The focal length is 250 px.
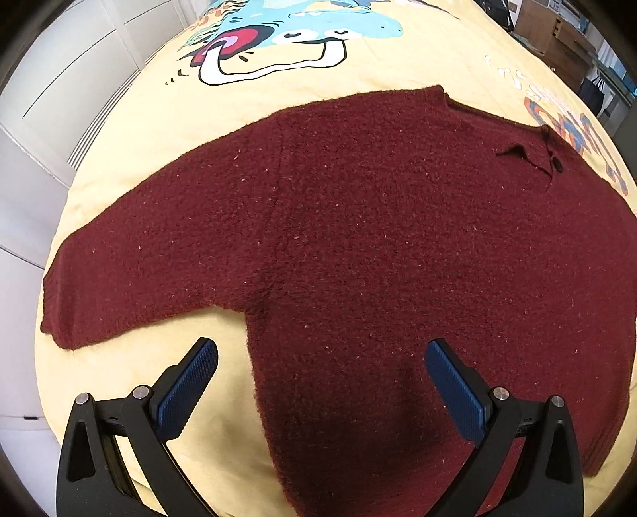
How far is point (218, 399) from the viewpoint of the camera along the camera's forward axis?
14.9cm

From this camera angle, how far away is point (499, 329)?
13.8 cm

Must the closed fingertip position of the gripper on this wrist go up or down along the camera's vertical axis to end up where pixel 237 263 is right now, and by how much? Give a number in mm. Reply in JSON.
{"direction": "up", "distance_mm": 38}

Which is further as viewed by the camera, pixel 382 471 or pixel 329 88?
pixel 329 88

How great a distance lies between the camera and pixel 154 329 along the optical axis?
168 mm

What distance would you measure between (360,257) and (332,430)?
11.5 centimetres

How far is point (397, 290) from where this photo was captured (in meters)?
0.152

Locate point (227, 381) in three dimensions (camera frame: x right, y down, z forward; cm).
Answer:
(-6.6, 8.0, 15.2)

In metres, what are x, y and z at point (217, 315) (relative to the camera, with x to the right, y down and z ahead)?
(-0.075, 0.035, 0.165)

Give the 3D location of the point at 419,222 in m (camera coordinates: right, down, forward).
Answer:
(0.071, -0.032, 0.163)

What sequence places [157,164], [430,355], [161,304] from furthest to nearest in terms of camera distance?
[157,164] → [161,304] → [430,355]

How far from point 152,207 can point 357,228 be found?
186 mm

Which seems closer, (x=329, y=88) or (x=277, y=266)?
(x=277, y=266)

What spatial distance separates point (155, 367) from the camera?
15.9 cm

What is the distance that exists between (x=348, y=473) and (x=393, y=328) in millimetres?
109

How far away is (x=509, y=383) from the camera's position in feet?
0.414

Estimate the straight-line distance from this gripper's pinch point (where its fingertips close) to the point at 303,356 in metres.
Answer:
0.028

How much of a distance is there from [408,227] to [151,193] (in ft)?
0.765

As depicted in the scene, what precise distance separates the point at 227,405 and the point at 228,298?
3.20 inches

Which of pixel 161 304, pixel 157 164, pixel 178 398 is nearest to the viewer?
pixel 178 398

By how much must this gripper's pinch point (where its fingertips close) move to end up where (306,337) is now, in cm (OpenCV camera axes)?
(-0.8, 0.8, 1.8)

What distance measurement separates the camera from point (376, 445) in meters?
0.128

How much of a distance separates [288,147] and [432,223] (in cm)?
12.7

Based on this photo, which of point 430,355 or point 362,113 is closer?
point 430,355

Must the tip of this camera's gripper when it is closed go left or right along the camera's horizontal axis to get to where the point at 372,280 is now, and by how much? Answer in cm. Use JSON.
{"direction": "right", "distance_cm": 3.4}

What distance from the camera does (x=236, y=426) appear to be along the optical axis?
0.466ft

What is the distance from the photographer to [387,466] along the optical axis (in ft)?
0.402
